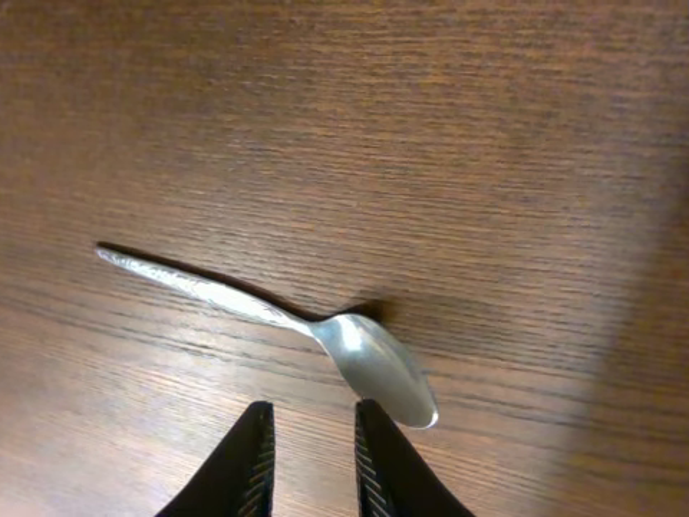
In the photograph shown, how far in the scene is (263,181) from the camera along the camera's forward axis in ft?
0.45

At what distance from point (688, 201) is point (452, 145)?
53 millimetres

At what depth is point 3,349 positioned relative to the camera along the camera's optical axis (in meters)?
0.22

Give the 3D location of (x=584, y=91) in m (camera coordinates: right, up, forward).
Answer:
(0.053, 0.037, 0.105)

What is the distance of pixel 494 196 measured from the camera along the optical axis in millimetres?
120

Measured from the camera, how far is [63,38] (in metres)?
0.14

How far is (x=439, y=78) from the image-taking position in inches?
4.42

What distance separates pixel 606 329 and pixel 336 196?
0.08 meters

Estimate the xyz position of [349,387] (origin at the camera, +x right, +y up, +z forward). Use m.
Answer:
(0.001, -0.044, 0.159)

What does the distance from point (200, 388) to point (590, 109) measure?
0.526ft

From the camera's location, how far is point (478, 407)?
14.7 centimetres

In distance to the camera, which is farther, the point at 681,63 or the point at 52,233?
the point at 52,233

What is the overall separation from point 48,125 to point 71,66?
0.02m

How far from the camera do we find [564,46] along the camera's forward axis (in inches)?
4.04

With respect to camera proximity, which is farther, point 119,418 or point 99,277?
point 119,418

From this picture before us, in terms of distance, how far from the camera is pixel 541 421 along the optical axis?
0.466 ft

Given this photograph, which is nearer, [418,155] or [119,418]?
[418,155]

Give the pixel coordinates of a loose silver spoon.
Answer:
(289,320)
